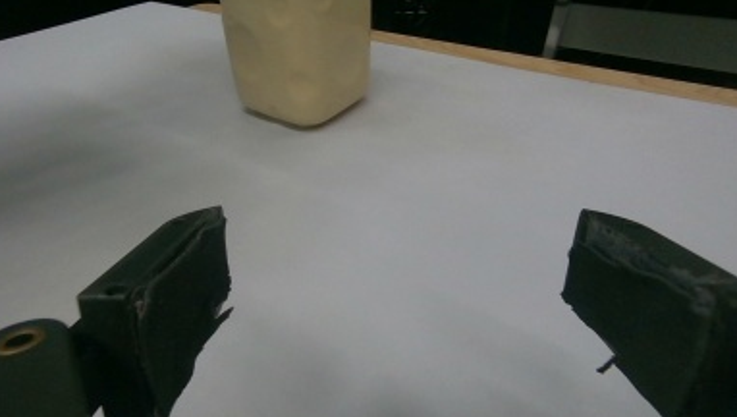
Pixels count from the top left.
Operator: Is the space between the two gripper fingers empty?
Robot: Yes, nothing is held between the fingers.
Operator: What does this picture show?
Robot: Two dark, worn gripper fingers are spread apart over a white tabletop, with a cream-coloured container standing near the far edge.
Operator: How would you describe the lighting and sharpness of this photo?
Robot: Dim and slightly blurry
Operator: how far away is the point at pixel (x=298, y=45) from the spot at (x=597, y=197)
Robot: 7.7 in
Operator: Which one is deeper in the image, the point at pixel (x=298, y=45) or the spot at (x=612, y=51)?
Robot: the spot at (x=612, y=51)
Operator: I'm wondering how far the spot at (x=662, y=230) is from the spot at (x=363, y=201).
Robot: 6.0 in
